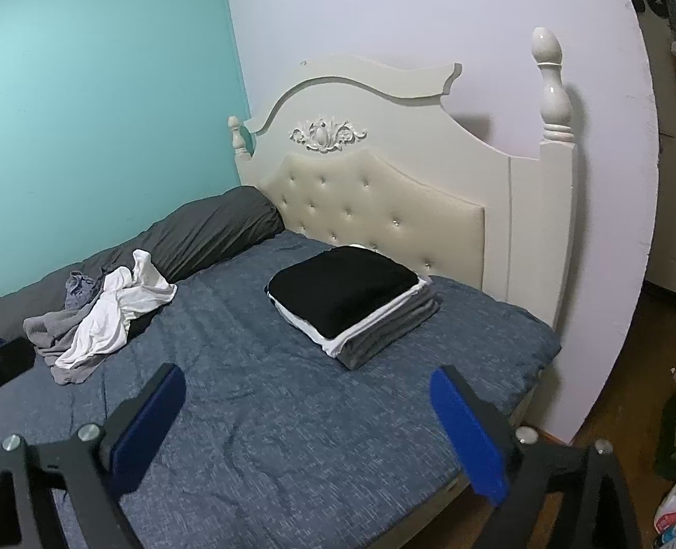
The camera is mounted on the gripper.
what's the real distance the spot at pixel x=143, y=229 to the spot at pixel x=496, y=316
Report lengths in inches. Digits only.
57.8

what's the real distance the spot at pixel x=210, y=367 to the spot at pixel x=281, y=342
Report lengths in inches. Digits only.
7.0

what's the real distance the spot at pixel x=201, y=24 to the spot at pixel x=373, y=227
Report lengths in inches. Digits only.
55.1

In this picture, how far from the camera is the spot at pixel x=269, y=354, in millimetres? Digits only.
681

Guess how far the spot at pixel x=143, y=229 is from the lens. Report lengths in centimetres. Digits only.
129.5

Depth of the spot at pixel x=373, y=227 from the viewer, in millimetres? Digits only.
904

